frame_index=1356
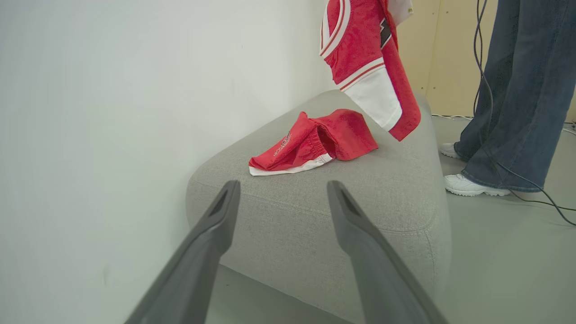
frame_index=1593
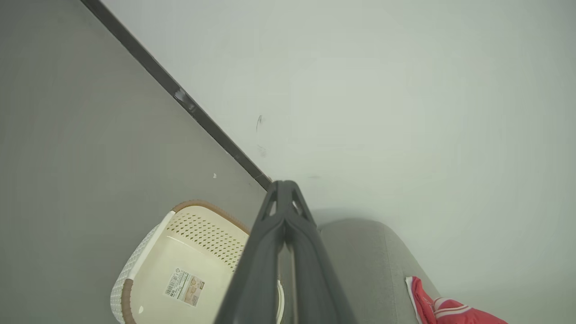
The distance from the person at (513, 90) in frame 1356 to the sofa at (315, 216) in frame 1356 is 857 mm.
